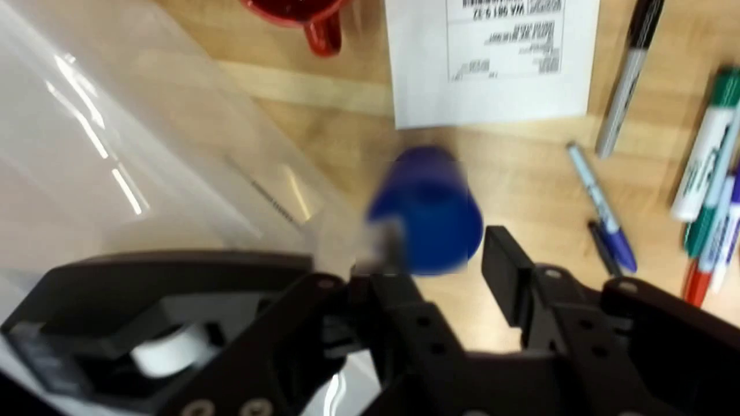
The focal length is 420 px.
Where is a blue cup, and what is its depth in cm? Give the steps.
Location: (442, 231)
Opposite edges: (391, 166), (468, 259)
Apparent size = √((468 - 391)² + (259 - 166)²) = 121 px
True size ≈ 9.2 cm
Depth = focal length · true size / apparent size = 420 · 9.2 / 121 = 31.9 cm
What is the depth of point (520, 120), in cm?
33.4
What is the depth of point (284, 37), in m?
0.340
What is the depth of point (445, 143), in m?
0.354
